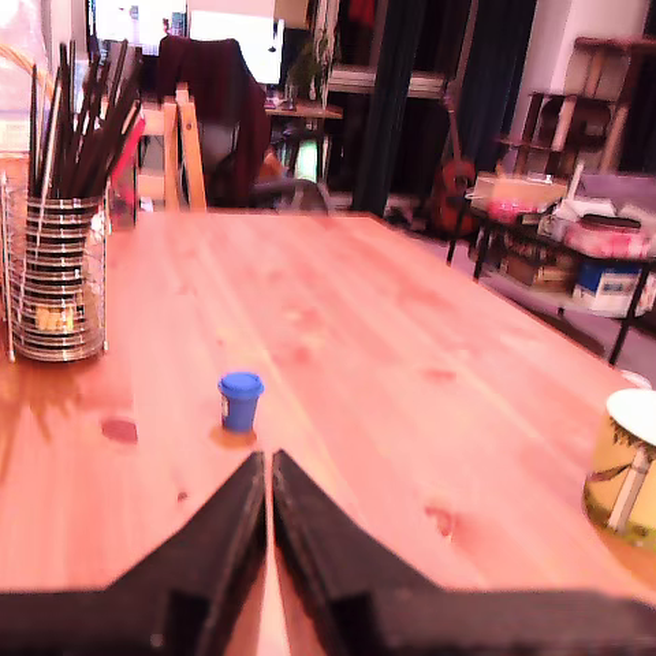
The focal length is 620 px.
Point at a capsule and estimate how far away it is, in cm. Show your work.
Location: (241, 399)
Edges: (241, 372), (241, 431)
Apparent size = 431 - 372 = 59 px
True size ≈ 4.7 cm
Depth = focal length × true size / apparent size = 620 × 4.7 / 59 = 49.4 cm
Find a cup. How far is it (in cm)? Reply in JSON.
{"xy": [638, 469], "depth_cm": 39.0}
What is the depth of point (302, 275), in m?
0.857
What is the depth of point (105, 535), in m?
0.377
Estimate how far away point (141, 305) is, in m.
0.711
